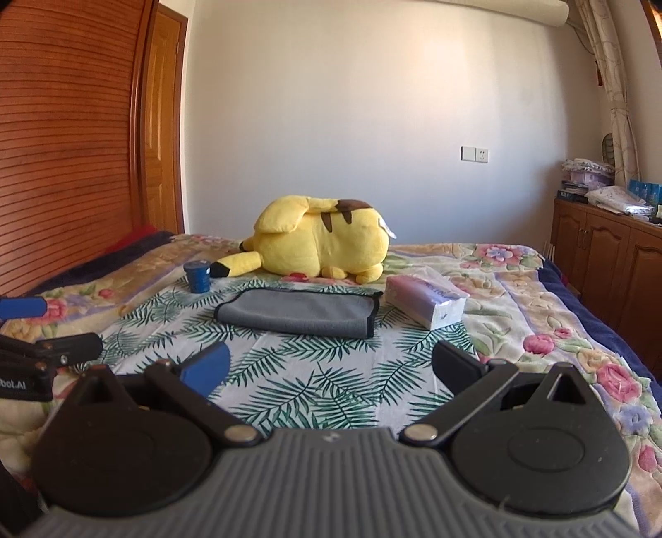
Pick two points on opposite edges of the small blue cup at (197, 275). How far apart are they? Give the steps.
Actual size ≈ 7.5 cm
Edge pixels: (197, 260), (197, 293)
Size in the image = 293 − 260 = 33 px
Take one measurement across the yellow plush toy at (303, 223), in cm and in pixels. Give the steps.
Actual size ≈ 21.4 cm
Edge pixels: (302, 273), (305, 196)
Size in the image = √((305 − 302)² + (273 − 196)²) = 77 px
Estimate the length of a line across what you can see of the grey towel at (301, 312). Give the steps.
Actual size ≈ 29.6 cm
Edge pixels: (216, 309), (375, 315)
Size in the image = √((375 − 216)² + (315 − 309)²) = 159 px
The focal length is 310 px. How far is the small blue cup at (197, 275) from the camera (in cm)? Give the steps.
Distance from the camera = focal length × actual size ÷ size in the image = 310 × 7.5 ÷ 33 = 70.5 cm
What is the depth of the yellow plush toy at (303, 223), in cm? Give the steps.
Distance from the camera = focal length × actual size ÷ size in the image = 310 × 21.4 ÷ 77 = 86.2 cm
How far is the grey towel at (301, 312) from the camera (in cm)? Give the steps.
Distance from the camera = focal length × actual size ÷ size in the image = 310 × 29.6 ÷ 159 = 57.7 cm
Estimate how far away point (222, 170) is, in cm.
188.3
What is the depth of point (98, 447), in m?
0.041
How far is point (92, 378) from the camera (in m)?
0.067
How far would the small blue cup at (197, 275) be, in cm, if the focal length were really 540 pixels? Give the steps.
Distance from the camera = focal length × actual size ÷ size in the image = 540 × 7.5 ÷ 33 = 122.7 cm
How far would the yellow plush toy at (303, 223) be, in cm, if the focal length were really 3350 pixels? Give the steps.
Distance from the camera = focal length × actual size ÷ size in the image = 3350 × 21.4 ÷ 77 = 931.0 cm
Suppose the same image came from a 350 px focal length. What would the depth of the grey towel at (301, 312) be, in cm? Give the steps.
Distance from the camera = focal length × actual size ÷ size in the image = 350 × 29.6 ÷ 159 = 65.2 cm
